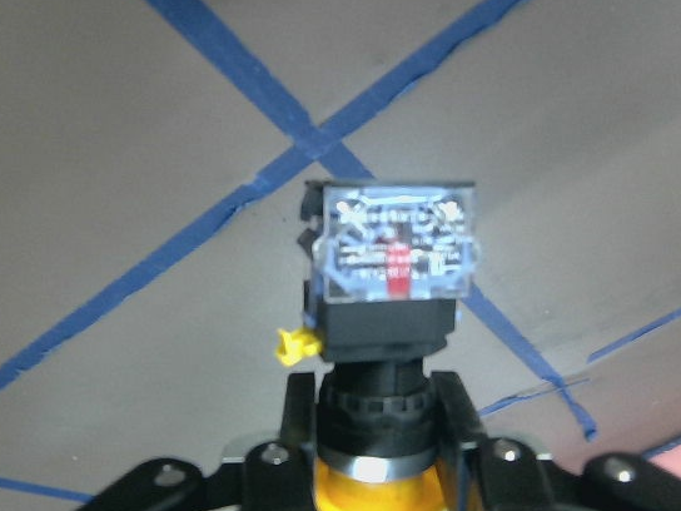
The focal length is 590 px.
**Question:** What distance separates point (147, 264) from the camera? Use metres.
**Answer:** 0.204 metres

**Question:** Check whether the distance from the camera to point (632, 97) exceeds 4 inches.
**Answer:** yes

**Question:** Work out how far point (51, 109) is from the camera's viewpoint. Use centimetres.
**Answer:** 15.5 centimetres

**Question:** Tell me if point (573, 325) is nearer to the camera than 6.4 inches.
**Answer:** no

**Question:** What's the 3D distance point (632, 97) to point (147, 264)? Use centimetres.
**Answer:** 17.7 centimetres

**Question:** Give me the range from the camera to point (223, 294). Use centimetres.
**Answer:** 22.5 centimetres

